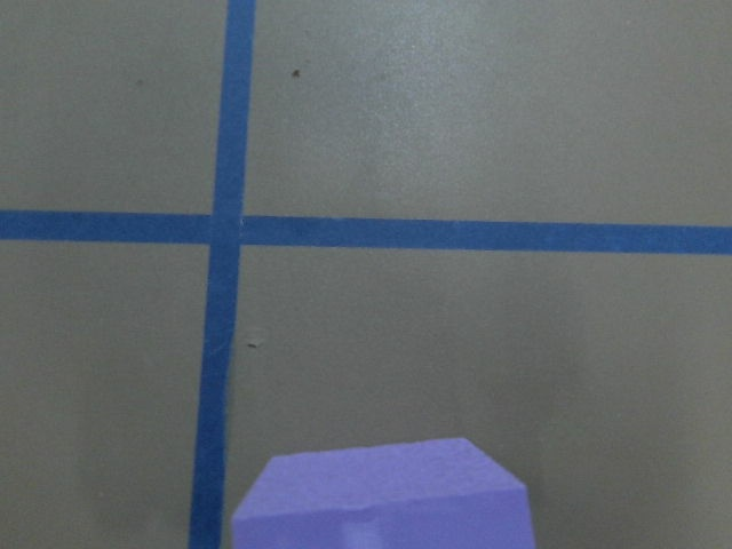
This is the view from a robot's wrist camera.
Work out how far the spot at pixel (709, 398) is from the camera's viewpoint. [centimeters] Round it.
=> approximately 18 cm
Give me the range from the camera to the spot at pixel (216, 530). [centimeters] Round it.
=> approximately 17 cm
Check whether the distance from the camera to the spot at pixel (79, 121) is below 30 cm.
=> yes
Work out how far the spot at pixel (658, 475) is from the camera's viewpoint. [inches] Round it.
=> approximately 7 in
